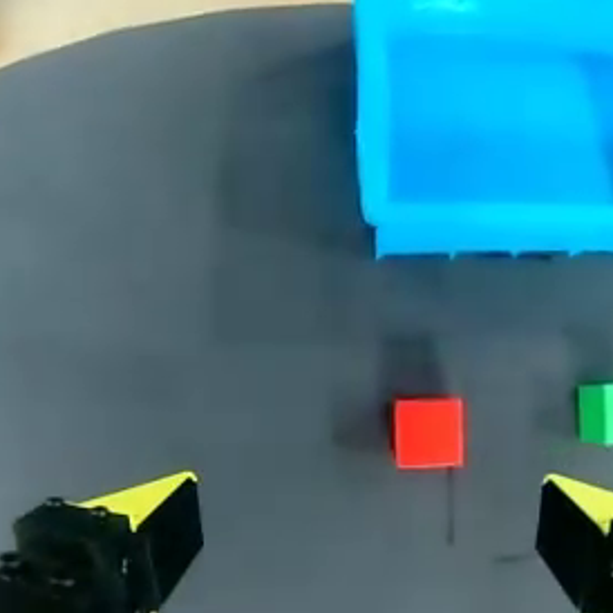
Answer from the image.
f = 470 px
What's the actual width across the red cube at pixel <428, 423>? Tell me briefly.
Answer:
Measured across, the red cube at pixel <428, 423> comes to 1.2 inches.
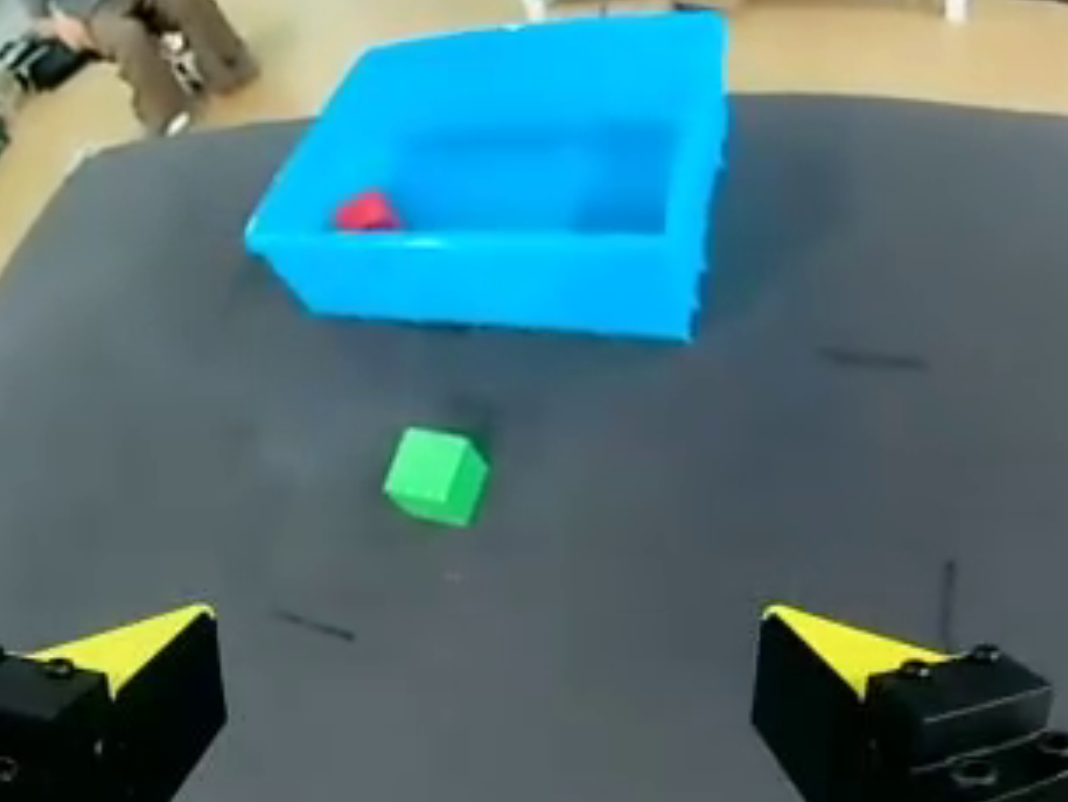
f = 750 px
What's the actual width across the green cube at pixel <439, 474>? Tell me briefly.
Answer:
Measured across, the green cube at pixel <439, 474> comes to 1.6 inches.
